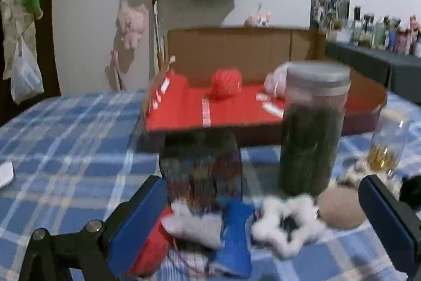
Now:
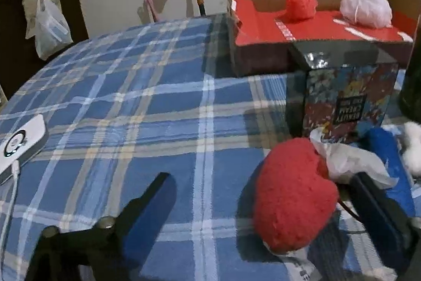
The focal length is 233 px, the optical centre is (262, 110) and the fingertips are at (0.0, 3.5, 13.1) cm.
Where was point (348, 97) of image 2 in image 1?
[198, 179]
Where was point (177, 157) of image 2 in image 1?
[96, 209]
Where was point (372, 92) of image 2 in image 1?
[220, 175]
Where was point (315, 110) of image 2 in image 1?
[174, 186]
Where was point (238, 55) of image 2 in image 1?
[148, 138]
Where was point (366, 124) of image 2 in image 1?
[225, 197]
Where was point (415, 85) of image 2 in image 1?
[286, 161]
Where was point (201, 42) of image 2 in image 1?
[135, 118]
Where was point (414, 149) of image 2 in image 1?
[265, 220]
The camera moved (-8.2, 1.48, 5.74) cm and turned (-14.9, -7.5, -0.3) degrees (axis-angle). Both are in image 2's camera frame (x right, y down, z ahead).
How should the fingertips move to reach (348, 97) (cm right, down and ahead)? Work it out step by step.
Same point in image 1: (198, 179)
Lens distortion: too large to triangulate
Estimated depth ≈ 13.8 cm
Right of the camera ≈ 5.4 cm
Down from the camera ≈ -0.8 cm
Offset = (right, down, depth) - fingertips = (5.4, -0.8, 13.8) - (0.0, 3.5, 13.1) = (5.4, -4.3, 0.7) cm
Between the fingers? no
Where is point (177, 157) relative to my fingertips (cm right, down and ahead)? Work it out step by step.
Same point in image 1: (96, 209)
Lens distortion: too large to triangulate
Estimated depth ≈ 15.5 cm
Right of the camera ≈ -6.0 cm
Down from the camera ≈ 3.3 cm
Offset = (right, down, depth) - fingertips = (-6.0, 3.3, 15.5) - (0.0, 3.5, 13.1) = (-6.0, -0.2, 2.4) cm
Between the fingers? no
